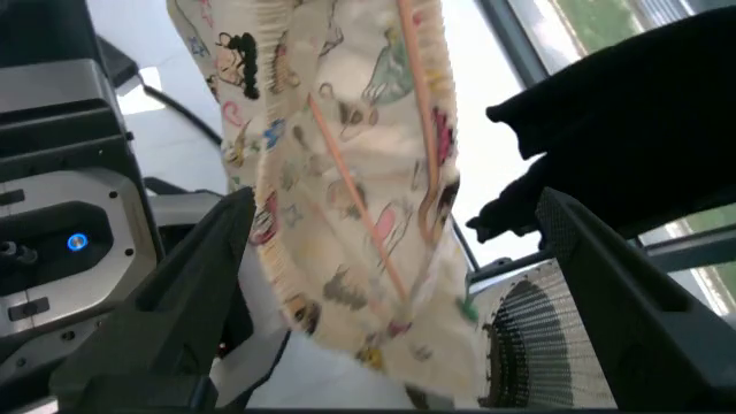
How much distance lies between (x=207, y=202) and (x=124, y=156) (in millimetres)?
480

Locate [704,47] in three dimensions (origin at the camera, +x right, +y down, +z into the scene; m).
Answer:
(0.424, -0.197, 0.454)

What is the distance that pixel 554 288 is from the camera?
3.138 feet

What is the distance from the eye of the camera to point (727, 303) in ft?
3.987

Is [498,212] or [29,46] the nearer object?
[29,46]

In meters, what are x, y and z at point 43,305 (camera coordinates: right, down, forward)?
(-0.275, 0.085, 0.314)

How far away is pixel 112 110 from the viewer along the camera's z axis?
1.287 feet

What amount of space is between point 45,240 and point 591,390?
1065 millimetres

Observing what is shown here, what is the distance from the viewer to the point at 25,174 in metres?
0.359

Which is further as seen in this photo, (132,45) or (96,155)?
(132,45)

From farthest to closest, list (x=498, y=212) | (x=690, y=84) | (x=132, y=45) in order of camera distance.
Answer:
(x=132, y=45) > (x=498, y=212) > (x=690, y=84)

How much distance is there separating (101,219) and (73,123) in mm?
112

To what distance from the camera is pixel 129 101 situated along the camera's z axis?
3.683 feet

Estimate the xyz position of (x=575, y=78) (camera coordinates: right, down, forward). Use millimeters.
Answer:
(321, -193, 556)

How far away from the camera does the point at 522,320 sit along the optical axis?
1.074 m

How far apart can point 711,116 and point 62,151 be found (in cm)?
79.1

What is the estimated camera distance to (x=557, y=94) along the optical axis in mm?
586

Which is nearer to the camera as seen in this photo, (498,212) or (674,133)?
(674,133)

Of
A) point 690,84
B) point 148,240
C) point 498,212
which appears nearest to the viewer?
point 148,240

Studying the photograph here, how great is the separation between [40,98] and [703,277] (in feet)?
5.710

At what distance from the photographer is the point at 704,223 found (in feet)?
3.936

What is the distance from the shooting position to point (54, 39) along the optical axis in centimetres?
40.2

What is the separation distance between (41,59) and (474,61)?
148.3 centimetres
